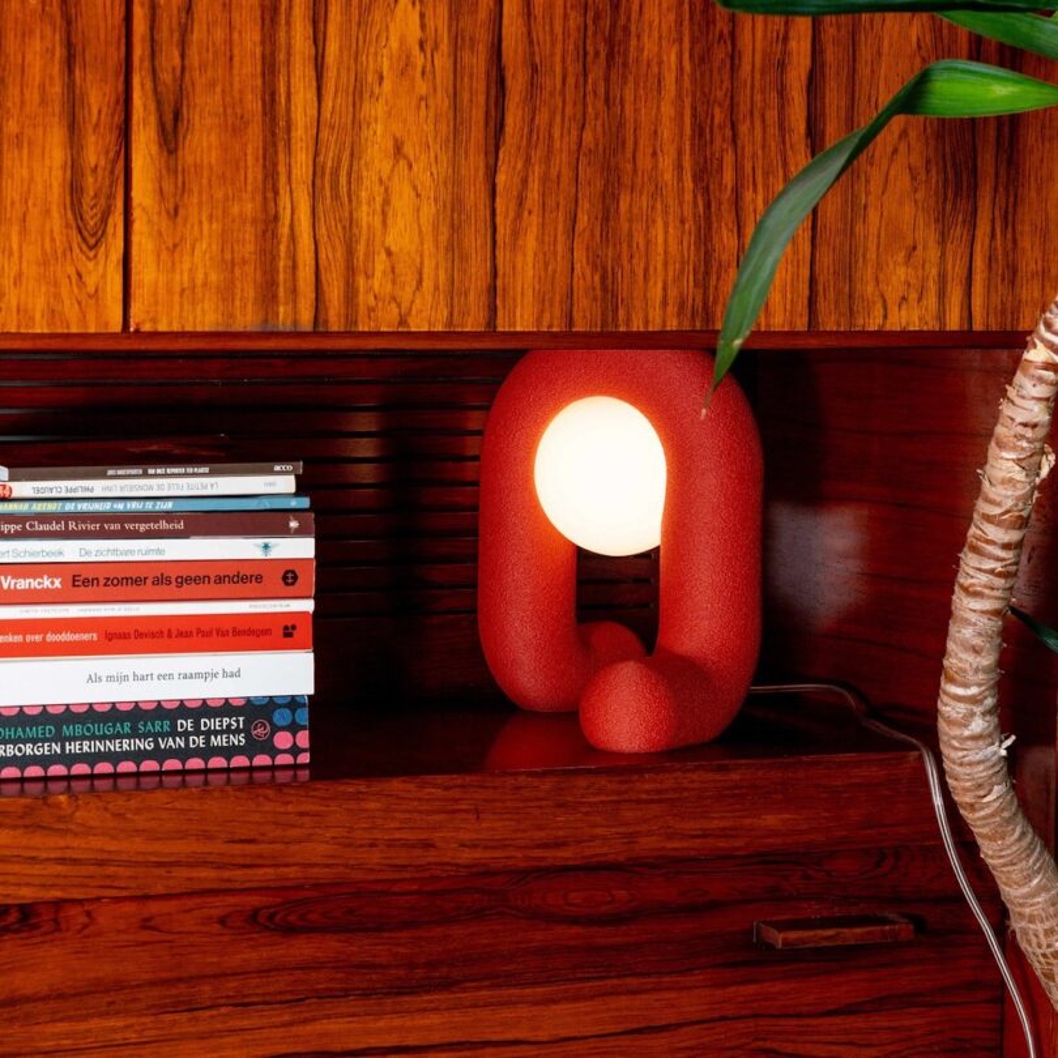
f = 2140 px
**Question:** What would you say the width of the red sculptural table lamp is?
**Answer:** 0.20 meters

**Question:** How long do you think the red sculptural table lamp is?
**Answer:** 0.28 meters

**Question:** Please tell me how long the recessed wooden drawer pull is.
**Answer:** 0.11 meters

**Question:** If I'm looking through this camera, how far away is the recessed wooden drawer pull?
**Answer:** 1.45 meters

